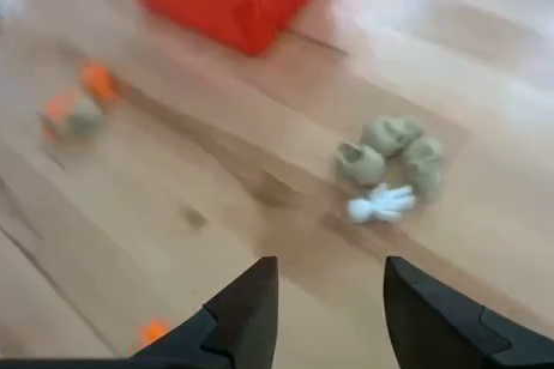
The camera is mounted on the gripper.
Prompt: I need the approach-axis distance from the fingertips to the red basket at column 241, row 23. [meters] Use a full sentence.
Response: The axial distance from the jaws to the red basket at column 241, row 23 is 0.173 meters.

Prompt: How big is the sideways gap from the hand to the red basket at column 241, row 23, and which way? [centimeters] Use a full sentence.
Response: The lateral shift required before the jaws line up with the red basket at column 241, row 23 is 4.9 centimeters left.

